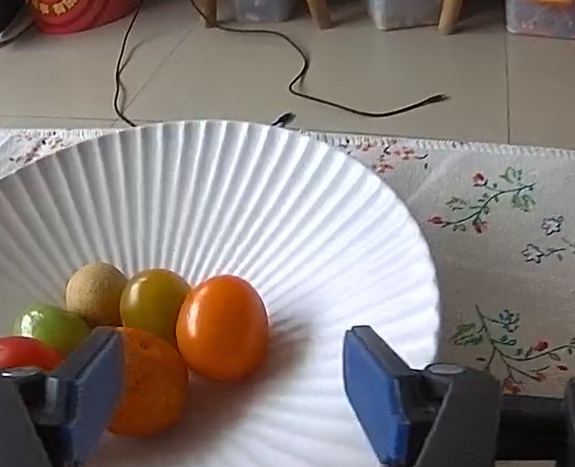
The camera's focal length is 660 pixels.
Q1. How far into the scene is the spot at pixel [496, 39], counting from the camera?
A1. 1063 mm.

Q2. How much distance separates the camera from the spot at pixel [245, 179]?
A2. 269 mm.

Q3. The spot at pixel [549, 109] to the spot at pixel [245, 179], how far?
A3. 772 mm.

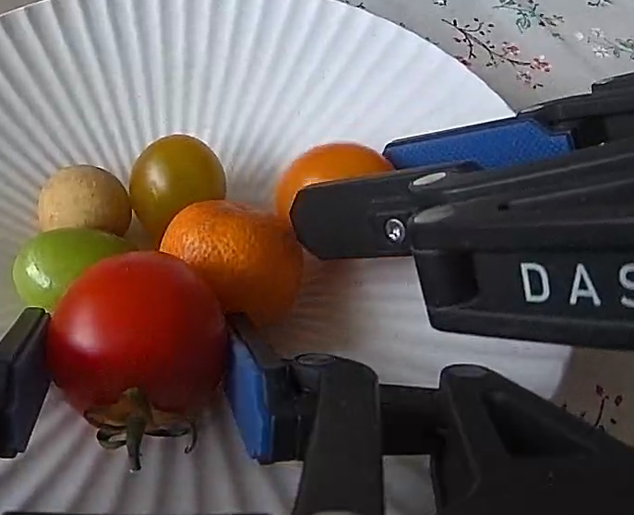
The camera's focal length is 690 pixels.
Q4. How far into the scene is the spot at pixel [475, 291], counting from the camera?
A4. 103 mm.

Q5. How much distance separates the camera from the spot at pixel [51, 373]?
A5. 131 mm.

Q6. The spot at pixel [217, 77] to the spot at pixel [388, 309], how far?
A6. 103 mm.

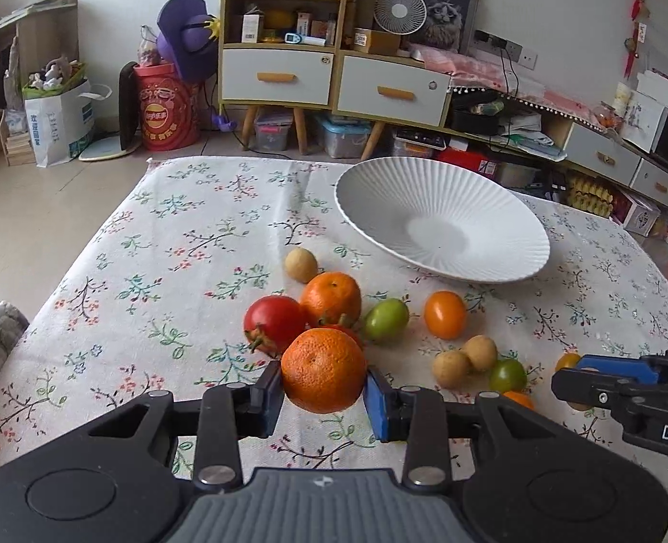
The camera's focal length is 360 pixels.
Q7. How far into the scene is the spot at pixel [59, 401], counting from the camera?
A7. 168 mm.

Q8. How much distance separates the camera from the spot at pixel [526, 430]?
A8. 77 mm.

Q9. The spot at pixel [526, 430] to the spot at pixel [161, 496], how far?
A9. 86 mm.

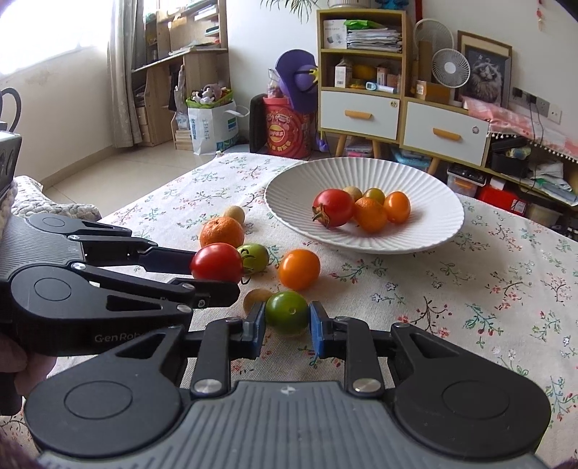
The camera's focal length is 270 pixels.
Q10. How far into the scene is the spot at pixel [90, 319], counting from the camera?
A10. 75 mm.

Q11. How much distance separates the camera from the spot at pixel [489, 274]?
A11. 217 mm.

Q12. The spot at pixel [141, 123] to the spot at pixel [299, 253], how far?
A12. 2265 mm.

